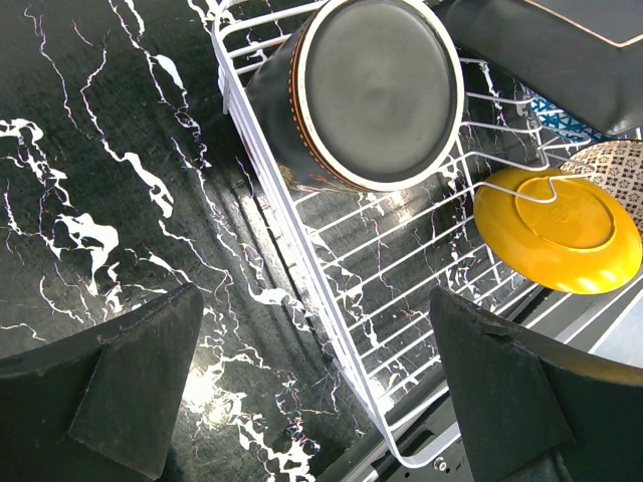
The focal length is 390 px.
If you covered the right half of this photo with your hand, would most of the yellow plate at (x=575, y=243) still be visible? -> no
If the yellow plate at (x=575, y=243) were slid sideways to the farther side edge of the photo, which edge would it reach, right or left? -> left
